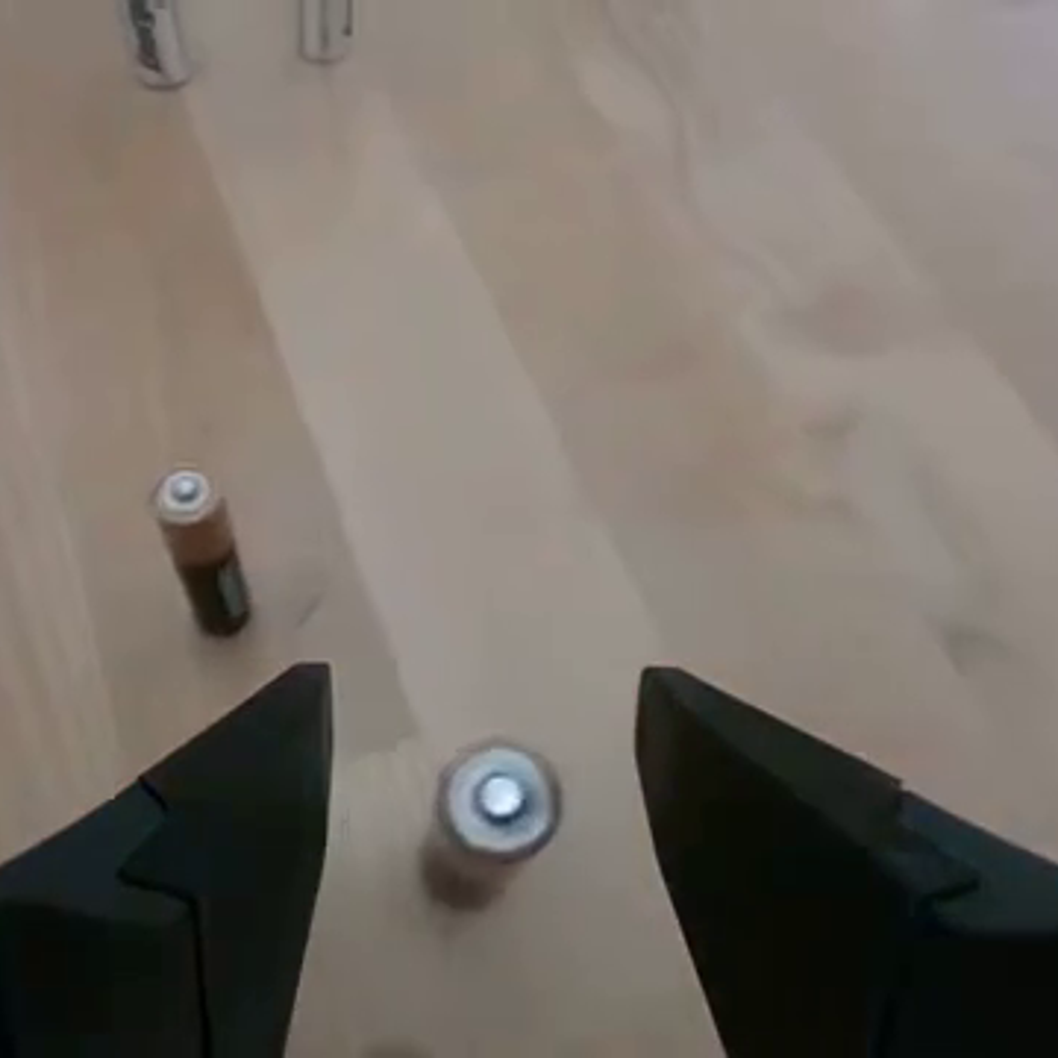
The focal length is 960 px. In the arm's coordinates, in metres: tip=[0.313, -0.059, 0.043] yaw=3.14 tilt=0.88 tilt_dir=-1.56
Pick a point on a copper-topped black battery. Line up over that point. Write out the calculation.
Copper-topped black battery: pixel (192, 509)
Spot straight below the gripper: (474, 812)
Gap right in the picture ≈ -0.040 m
Gap up in the picture ≈ 0.031 m
Picture right, in the arm's axes = (cos(yaw), sin(yaw)) = (cos(3.14), sin(3.14)) = (-1.000, 0.002)
Picture up, in the arm's axes = (-sin(yaw), cos(yaw)) = (-0.002, -1.000)
Move = gap right × picture right + gap up × picture up = -0.040 × (-1.000, 0.002) + 0.031 × (-0.002, -1.000) = (0.040, -0.031) m
New position = tip + move = (0.313, -0.059) + (0.040, -0.031) = (0.353, -0.090) m
Distance to move = √(0.040² + (-0.031)²) = 0.051 m
Lined up to begin with (within 0.02 m)? 0.051 ≥ 0.02, so no
